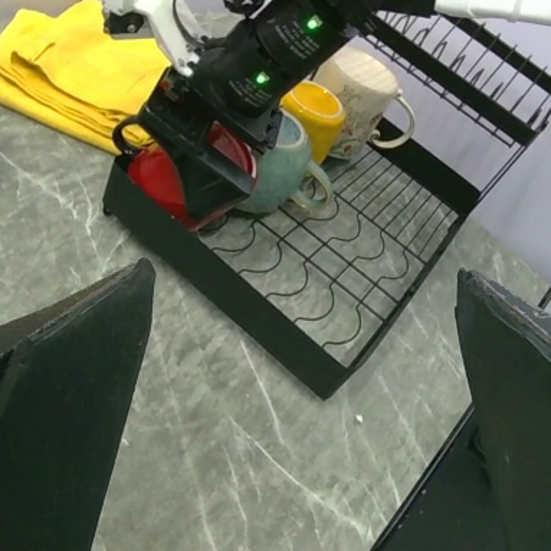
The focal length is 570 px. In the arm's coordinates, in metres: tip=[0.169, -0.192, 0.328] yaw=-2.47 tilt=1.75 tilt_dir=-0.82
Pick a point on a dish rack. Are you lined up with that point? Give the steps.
Dish rack: at (317, 287)
Where the gripper would land, going straight down: below the image
Offset right in the image ≈ 0.128 m
Offset up in the image ≈ 0.293 m
Image right, in the arm's axes = (cos(yaw), sin(yaw)) = (cos(-2.47), sin(-2.47)) = (-0.783, -0.622)
Image up, in the arm's axes = (-sin(yaw), cos(yaw)) = (0.622, -0.783)
Move = offset right * image right + offset up * image up = 0.128 * (-0.783, -0.622) + 0.293 * (0.622, -0.783) = (0.082, -0.309) m
New position = tip + move = (0.169, -0.192) + (0.082, -0.309) = (0.251, -0.501) m
Length of the move = sqrt(0.082^2 + (-0.309)^2) = 0.320 m
Lined up (within 0.02 m)? 0.320 >= 0.02, so no
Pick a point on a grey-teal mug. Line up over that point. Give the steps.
Grey-teal mug: at (285, 166)
Where the gripper would land, going straight down: below the image
Offset right in the image ≈ 0.055 m
Offset up in the image ≈ 0.359 m
Image right, in the arm's axes = (cos(yaw), sin(yaw)) = (cos(-2.47), sin(-2.47)) = (-0.783, -0.622)
Image up, in the arm's axes = (-sin(yaw), cos(yaw)) = (0.622, -0.783)
Move = offset right * image right + offset up * image up = 0.055 * (-0.783, -0.622) + 0.359 * (0.622, -0.783) = (0.180, -0.315) m
New position = tip + move = (0.169, -0.192) + (0.180, -0.315) = (0.349, -0.507) m
Length of the move = sqrt(0.180^2 + (-0.315)^2) = 0.363 m
Lined up before the move (within 0.02 m)? 0.363 >= 0.02, so no
